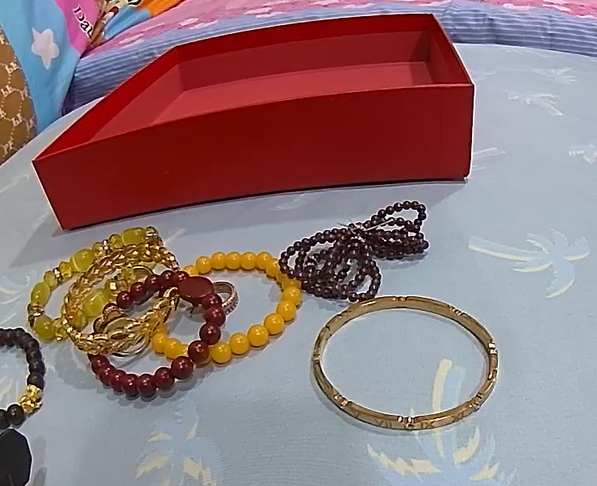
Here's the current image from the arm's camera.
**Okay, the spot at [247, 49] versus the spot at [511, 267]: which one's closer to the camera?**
the spot at [511, 267]

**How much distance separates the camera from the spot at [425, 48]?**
~42.0cm

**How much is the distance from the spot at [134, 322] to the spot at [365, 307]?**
~9.2cm

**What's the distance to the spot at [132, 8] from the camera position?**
~80.0cm

